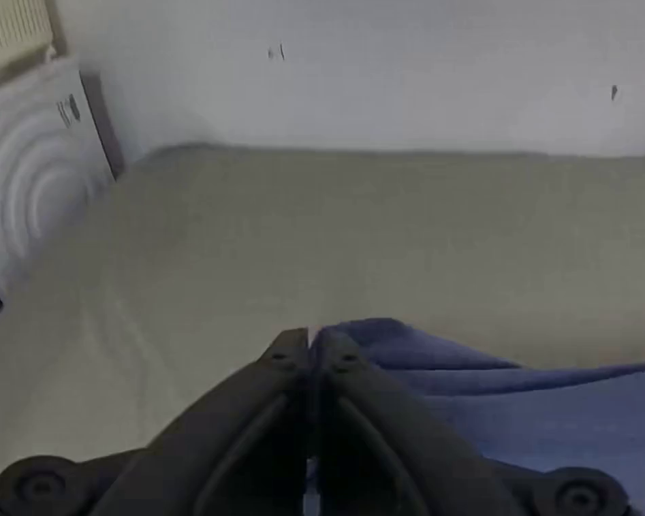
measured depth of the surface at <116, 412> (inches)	19.6
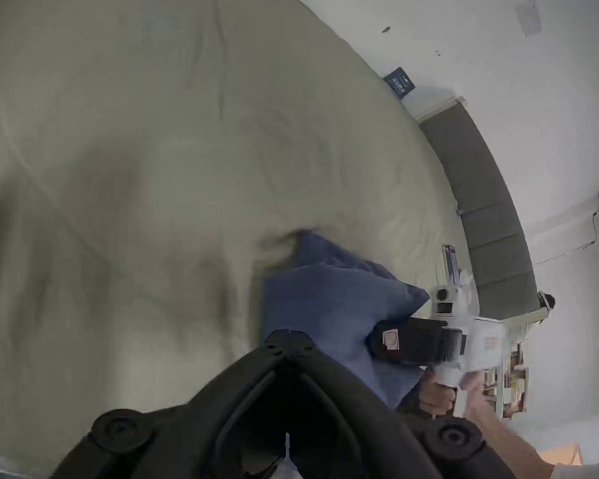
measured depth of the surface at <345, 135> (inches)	14.0
